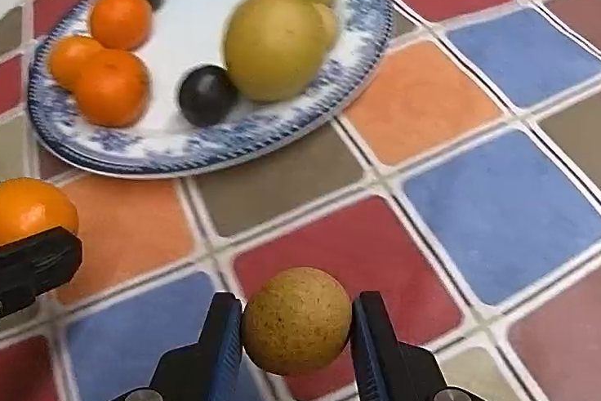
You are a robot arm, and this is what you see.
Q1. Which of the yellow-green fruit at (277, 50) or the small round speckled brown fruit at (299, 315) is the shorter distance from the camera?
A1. The small round speckled brown fruit is nearer.

